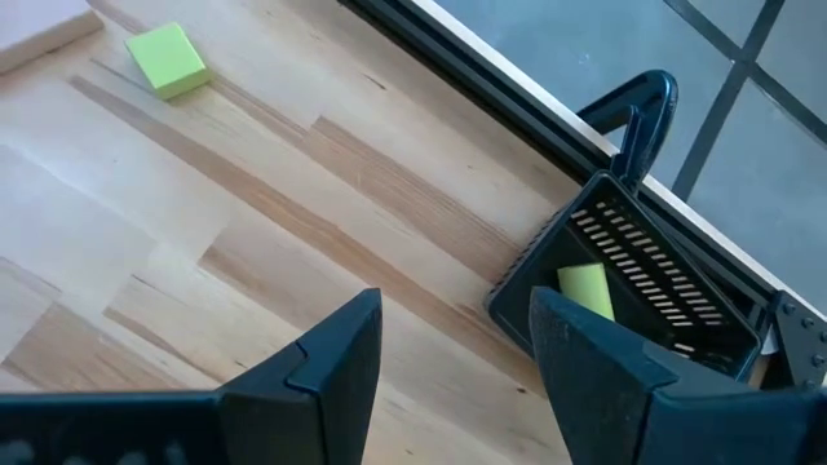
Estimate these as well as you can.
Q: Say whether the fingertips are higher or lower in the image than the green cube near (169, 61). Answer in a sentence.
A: The fingertips are lower in the image.
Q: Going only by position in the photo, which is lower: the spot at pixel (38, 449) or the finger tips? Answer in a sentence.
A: In the photo, the spot at pixel (38, 449) appears lower than the finger tips.
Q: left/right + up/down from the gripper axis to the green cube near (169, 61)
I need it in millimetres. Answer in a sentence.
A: To center the green cube near (169, 61) on the tool axis, the gripper moves 149mm left and 65mm up.
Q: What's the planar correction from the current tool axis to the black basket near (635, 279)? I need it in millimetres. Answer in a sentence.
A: Aligning the claw with the black basket near (635, 279) in gripper coordinates takes 136mm right and 74mm down.
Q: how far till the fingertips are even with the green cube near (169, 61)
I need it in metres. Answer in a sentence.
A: The remaining forward travel before the fingers are even with the green cube near (169, 61) is 0.151m.
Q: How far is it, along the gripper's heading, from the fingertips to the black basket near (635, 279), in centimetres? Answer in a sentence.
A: The forward distance from the fingertips along the gripper's axis to the black basket near (635, 279) is 16.3cm.
